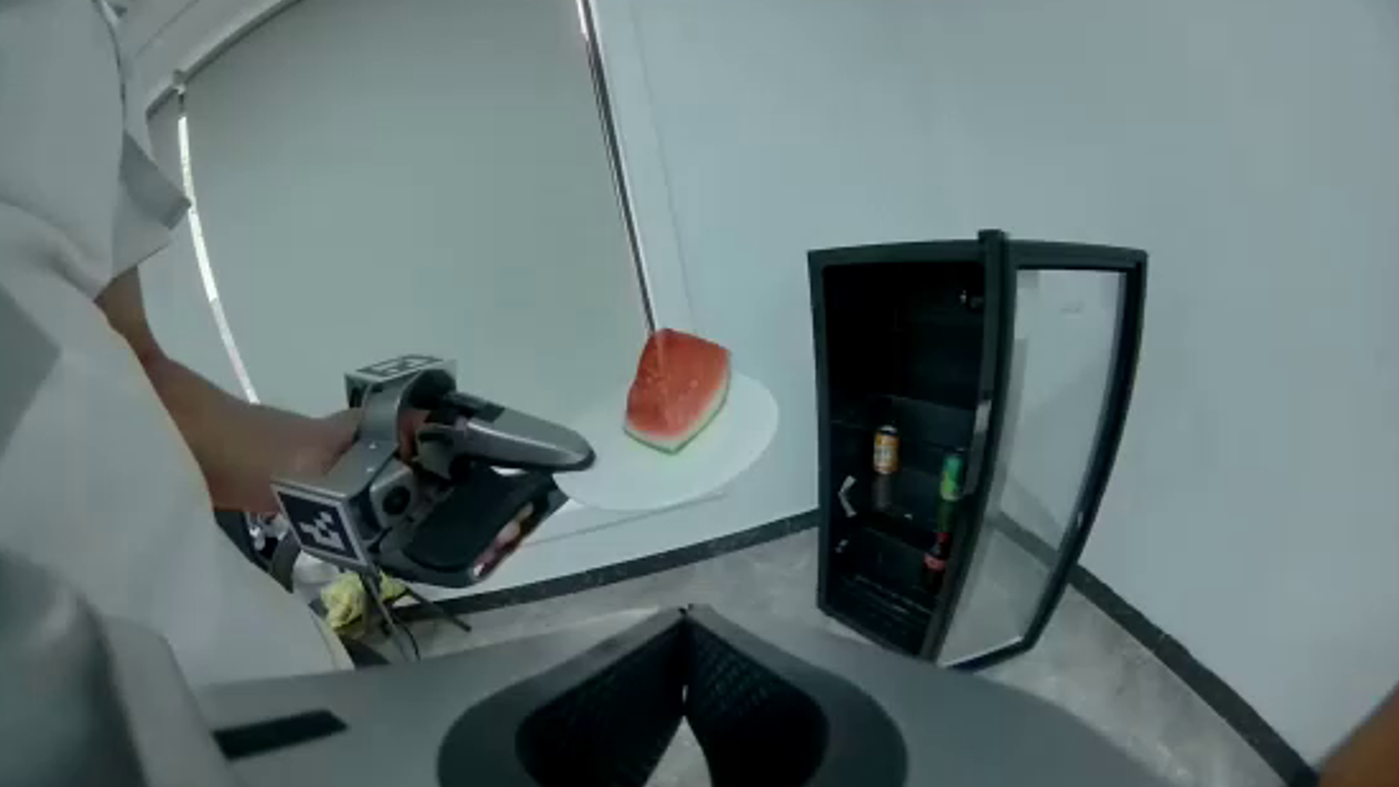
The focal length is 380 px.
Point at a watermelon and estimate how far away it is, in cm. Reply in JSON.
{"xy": [684, 373], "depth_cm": 22.8}
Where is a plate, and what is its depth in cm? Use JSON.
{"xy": [633, 477], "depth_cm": 21.6}
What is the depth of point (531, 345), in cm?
116.5
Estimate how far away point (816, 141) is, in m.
1.011
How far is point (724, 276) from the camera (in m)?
1.118
